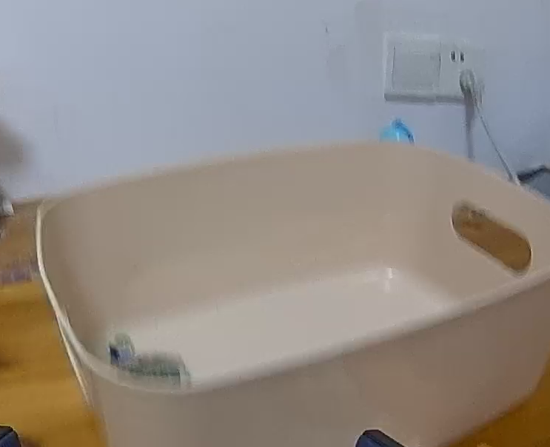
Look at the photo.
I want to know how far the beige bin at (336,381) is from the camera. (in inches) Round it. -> 8 in
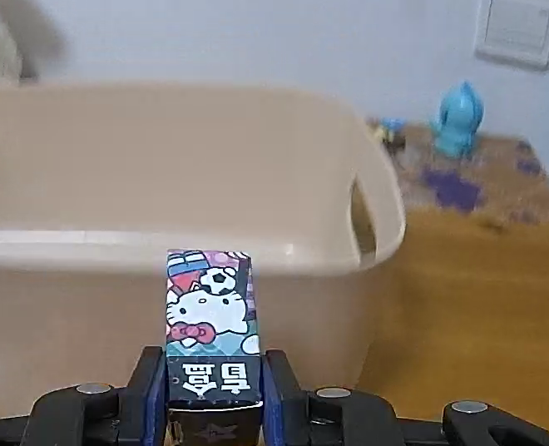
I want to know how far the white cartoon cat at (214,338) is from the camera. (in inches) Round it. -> 5 in
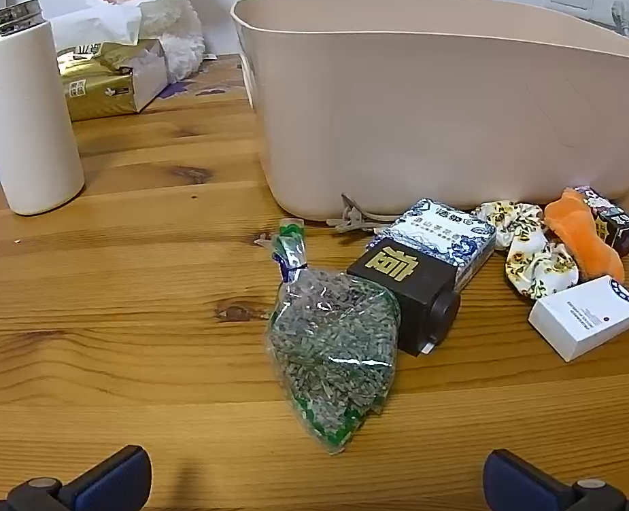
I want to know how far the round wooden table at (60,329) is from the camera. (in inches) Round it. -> 9 in
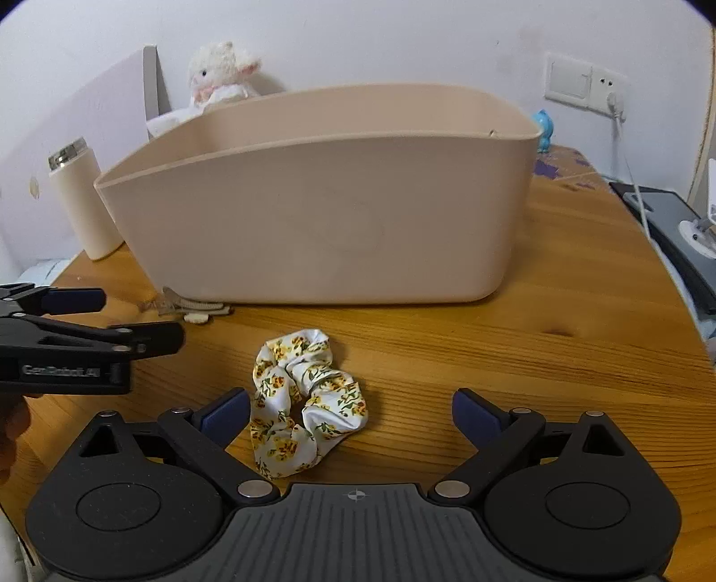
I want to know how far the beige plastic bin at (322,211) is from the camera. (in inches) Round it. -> 6 in
